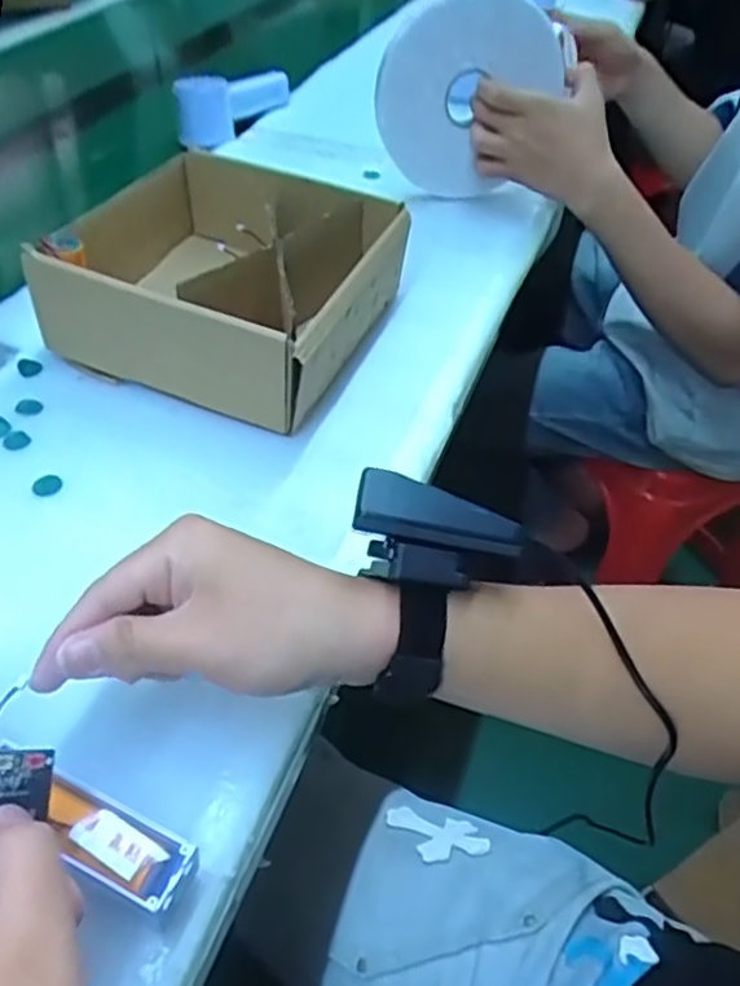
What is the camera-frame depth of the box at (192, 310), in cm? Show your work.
Edge pixels: (23, 245), (352, 354)
Real span across the view ≈ 24.2 cm
Span in pixels = √((352 − 23)² + (354 − 245)²) = 347 px
Focal length ≈ 760 px
Distance = focal length × real span / span in pixels = 760 × 24.2 / 347 = 53.0 cm
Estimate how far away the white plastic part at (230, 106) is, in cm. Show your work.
Edge pixels: (176, 108), (289, 100)
Real span across the view ≈ 11.8 cm
Span in pixels = √((289 − 176)² + (108 − 100)²) = 113 px
Distance = focal length × real span / span in pixels = 760 × 11.8 / 113 = 79.4 cm
